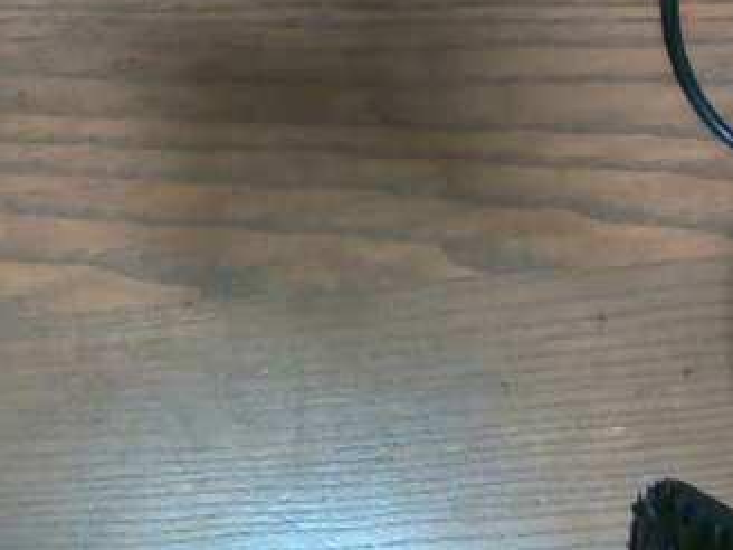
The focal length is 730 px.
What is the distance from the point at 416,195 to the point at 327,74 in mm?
49

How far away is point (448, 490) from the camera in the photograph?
23.0 cm

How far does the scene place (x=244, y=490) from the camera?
0.224 meters

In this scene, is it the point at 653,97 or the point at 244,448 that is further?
the point at 653,97

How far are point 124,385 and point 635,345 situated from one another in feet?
0.536

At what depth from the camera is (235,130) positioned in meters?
0.232

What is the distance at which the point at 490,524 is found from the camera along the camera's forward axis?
231 mm

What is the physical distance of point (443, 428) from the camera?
231 millimetres

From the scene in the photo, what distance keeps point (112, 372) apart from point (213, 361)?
0.104 ft

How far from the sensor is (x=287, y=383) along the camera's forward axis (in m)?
0.228

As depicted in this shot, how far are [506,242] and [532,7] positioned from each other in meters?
0.079

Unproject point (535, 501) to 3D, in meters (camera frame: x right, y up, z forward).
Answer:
(0.053, -0.071, 0.233)

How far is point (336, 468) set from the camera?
8.95 inches

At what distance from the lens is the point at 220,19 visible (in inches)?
9.22

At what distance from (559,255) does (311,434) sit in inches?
3.85

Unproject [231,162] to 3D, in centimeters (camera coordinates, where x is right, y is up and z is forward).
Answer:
(-4.4, 3.6, 23.1)

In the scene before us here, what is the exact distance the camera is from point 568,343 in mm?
237

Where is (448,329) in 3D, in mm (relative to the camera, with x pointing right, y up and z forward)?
(25, -17, 234)

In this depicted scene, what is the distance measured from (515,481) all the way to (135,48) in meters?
0.185
